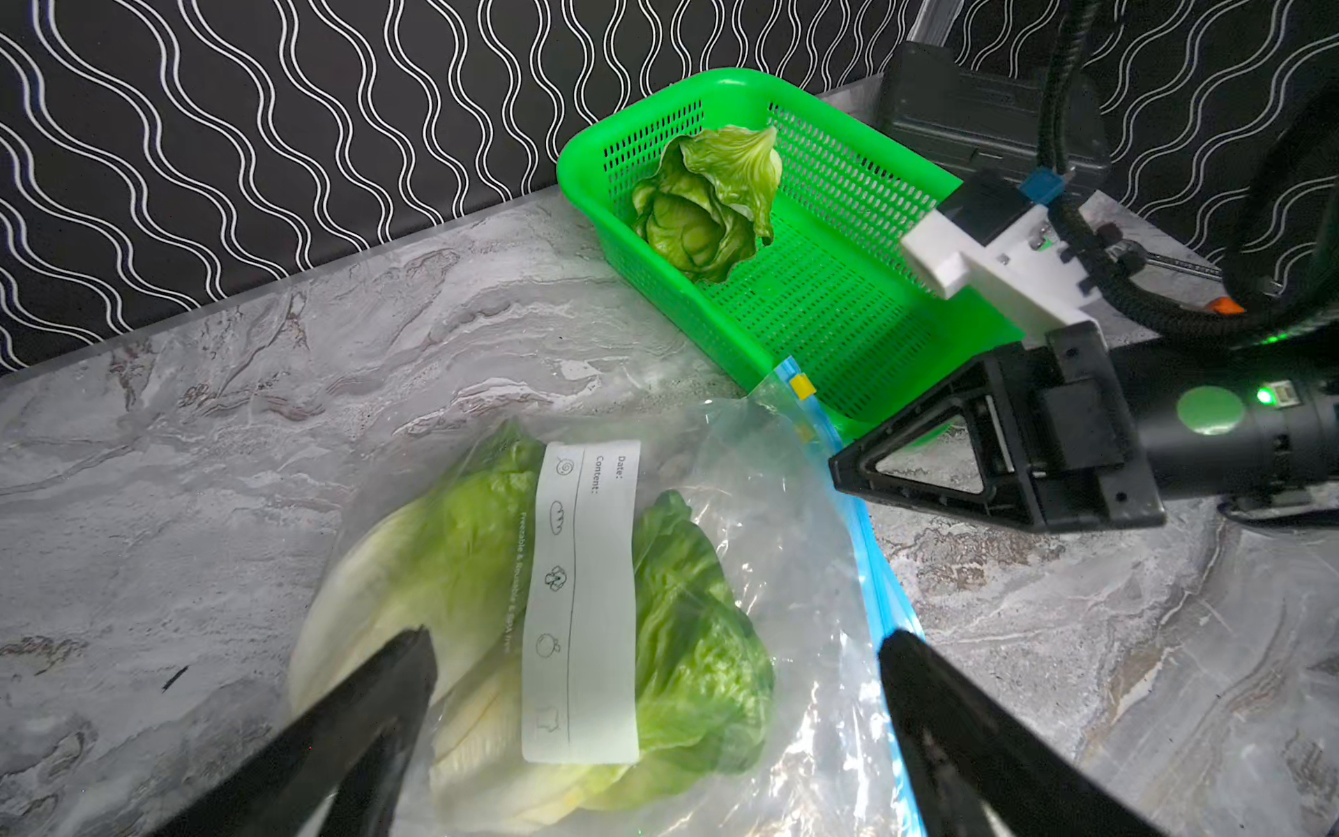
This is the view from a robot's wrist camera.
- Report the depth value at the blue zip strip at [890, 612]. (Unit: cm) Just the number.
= 25.2
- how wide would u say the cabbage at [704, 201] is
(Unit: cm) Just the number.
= 12.2
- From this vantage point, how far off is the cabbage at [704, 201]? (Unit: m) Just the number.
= 0.391
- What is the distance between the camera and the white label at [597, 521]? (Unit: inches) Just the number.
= 9.2
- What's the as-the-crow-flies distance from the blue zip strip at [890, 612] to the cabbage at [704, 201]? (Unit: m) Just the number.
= 0.308
